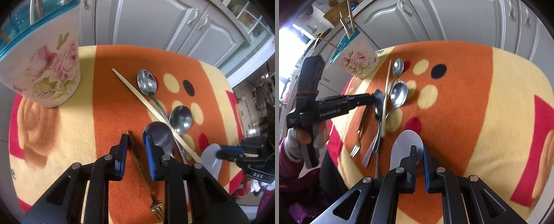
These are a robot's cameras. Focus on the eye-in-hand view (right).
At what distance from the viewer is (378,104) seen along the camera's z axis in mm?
181

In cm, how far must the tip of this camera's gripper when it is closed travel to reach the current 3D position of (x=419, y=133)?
2.5

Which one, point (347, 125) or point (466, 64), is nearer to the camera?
point (466, 64)

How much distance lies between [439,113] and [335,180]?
32.8cm

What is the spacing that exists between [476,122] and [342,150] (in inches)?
11.12

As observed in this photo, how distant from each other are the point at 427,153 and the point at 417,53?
21.1cm

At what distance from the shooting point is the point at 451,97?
0.141 meters

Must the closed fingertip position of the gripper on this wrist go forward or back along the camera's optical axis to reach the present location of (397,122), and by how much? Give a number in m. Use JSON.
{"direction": "forward", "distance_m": 0.035}

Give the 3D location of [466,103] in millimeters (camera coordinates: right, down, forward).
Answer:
(65, -25, 130)

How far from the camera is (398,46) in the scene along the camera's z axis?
9.89 inches

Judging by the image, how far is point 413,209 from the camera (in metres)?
0.111

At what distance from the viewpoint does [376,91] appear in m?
0.183

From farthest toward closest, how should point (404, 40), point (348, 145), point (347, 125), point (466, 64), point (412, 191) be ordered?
point (404, 40)
point (347, 125)
point (348, 145)
point (466, 64)
point (412, 191)

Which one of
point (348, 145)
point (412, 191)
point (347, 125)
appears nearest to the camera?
point (412, 191)

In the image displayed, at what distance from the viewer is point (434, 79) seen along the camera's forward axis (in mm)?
162

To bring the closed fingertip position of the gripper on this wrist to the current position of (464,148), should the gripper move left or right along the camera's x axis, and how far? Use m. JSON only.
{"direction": "right", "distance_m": 0.055}

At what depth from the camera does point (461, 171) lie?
107 mm

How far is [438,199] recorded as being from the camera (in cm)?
10.6

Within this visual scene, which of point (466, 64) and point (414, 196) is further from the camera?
point (466, 64)

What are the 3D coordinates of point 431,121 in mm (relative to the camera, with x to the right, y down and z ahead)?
(19, -1, 142)

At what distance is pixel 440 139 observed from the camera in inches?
5.12

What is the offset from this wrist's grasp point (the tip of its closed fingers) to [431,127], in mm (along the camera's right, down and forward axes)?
(18, -30, 11)

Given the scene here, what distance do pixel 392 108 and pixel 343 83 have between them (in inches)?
25.09

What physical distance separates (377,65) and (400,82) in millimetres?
160

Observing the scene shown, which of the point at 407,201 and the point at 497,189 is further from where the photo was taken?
the point at 407,201

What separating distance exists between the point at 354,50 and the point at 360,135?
201mm

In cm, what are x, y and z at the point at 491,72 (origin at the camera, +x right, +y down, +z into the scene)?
(11.8, -8.0, 12.4)
